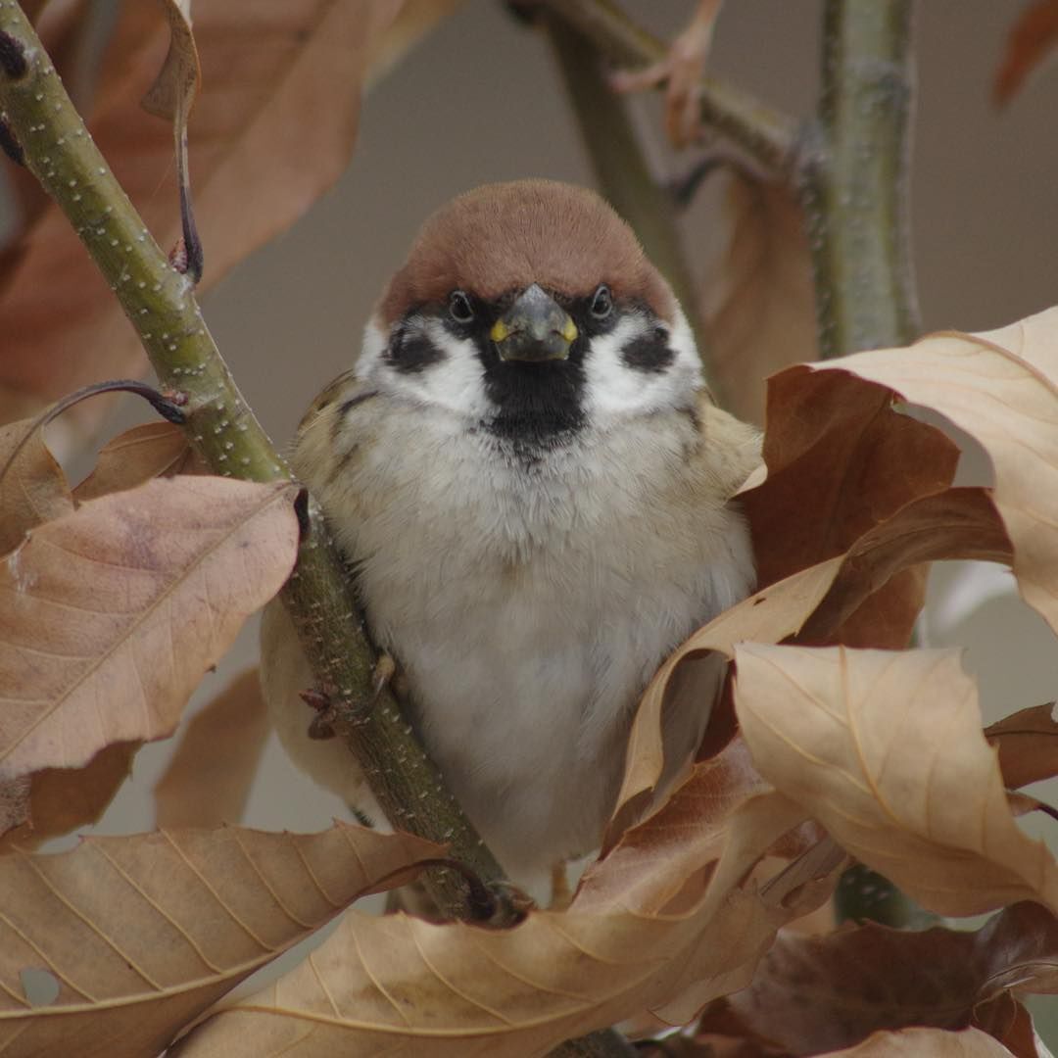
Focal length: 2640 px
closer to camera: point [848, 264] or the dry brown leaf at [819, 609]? dry brown leaf at [819, 609]
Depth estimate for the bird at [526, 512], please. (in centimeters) 33.4
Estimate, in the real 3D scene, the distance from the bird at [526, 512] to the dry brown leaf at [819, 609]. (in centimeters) 5.7
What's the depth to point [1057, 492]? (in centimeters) 25.0
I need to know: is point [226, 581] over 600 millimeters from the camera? Nope.
